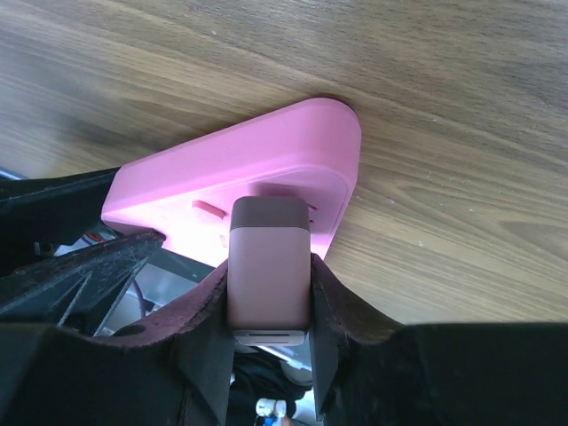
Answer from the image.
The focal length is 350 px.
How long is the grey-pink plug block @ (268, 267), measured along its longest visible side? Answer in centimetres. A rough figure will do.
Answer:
About 5cm.
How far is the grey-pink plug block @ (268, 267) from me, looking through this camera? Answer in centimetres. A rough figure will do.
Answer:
About 11cm.
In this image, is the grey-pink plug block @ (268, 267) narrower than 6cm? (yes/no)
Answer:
Yes.
